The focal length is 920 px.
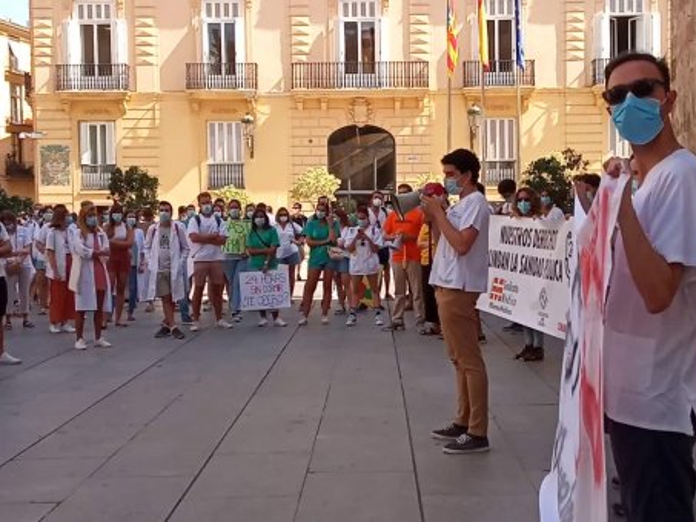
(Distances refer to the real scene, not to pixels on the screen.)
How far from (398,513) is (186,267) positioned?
9.15 metres

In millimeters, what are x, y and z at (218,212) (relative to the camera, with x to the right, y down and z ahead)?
(-2135, -804, 15371)

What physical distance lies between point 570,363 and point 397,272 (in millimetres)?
10706

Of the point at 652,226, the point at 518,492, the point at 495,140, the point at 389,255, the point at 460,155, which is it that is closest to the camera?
the point at 652,226

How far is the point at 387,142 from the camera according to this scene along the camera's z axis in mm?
36693

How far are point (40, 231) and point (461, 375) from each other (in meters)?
11.4

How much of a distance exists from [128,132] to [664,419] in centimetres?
3603

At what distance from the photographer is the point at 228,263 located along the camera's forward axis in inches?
581

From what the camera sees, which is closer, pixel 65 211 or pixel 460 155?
pixel 460 155

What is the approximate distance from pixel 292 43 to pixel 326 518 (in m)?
32.7

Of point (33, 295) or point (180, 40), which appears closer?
point (33, 295)

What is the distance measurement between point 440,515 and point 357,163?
32438mm

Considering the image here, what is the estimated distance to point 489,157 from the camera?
36.1 m

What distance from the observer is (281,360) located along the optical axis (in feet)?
34.7

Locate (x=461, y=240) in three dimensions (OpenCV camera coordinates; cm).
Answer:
(74, -13, 592)

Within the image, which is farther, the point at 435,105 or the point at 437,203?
the point at 435,105

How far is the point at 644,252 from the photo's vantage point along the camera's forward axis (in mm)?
2620

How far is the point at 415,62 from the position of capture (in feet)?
117

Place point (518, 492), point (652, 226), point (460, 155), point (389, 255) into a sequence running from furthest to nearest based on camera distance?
point (389, 255), point (460, 155), point (518, 492), point (652, 226)

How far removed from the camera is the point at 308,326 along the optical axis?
14.0 metres

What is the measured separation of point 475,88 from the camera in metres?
35.3

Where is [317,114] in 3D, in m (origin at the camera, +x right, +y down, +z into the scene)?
(-1.21, -5.82, 36.47)

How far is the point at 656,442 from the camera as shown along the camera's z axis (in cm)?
273
